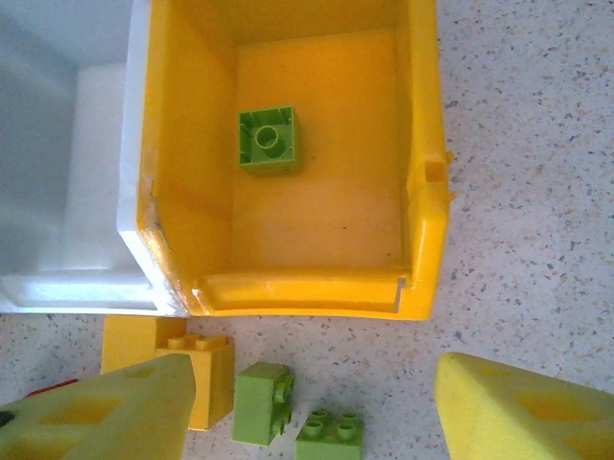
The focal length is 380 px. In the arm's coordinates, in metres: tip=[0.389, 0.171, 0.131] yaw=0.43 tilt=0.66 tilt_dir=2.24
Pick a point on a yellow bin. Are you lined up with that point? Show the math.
Yellow bin: at (422, 193)
Where the gripper would land if it went straight down: (352, 333)
Error right in the picture ≈ 0.033 m
Error up in the picture ≈ 0.055 m
Picture right, in the arm's axes = (cos(yaw), sin(yaw)) = (cos(0.43), sin(0.43)) = (0.909, 0.417)
Picture up, in the arm's axes = (-sin(yaw), cos(yaw)) = (-0.417, 0.909)
Move = error right · picture right + error up · picture up = 0.033 · (0.909, 0.417) + 0.055 · (-0.417, 0.909) = (0.007, 0.064) m
New position = tip + move = (0.389, 0.171) + (0.007, 0.064) = (0.396, 0.235) m
Length of the move = √(0.007² + 0.064²) = 0.064 m
Lined up (within 0.02 m)? 0.064 ≥ 0.02, so no
